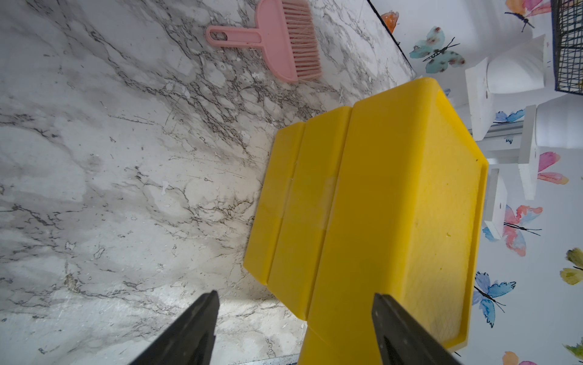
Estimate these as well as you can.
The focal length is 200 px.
<question>Determine, in the wrist camera frame, whether the TCP must shift up or down to point straight at the pink brush located at (284, 33).</question>
<answer>up</answer>
<question>Along the approach axis only, how far from the fingertips to the pink brush located at (284, 33)? (in centimetres)</question>
<answer>32.6 centimetres</answer>
<question>Find the left/right offset of the pink brush located at (284, 33) relative to the tips of the gripper. (in centimetres)</question>
<answer>1.6 centimetres left</answer>
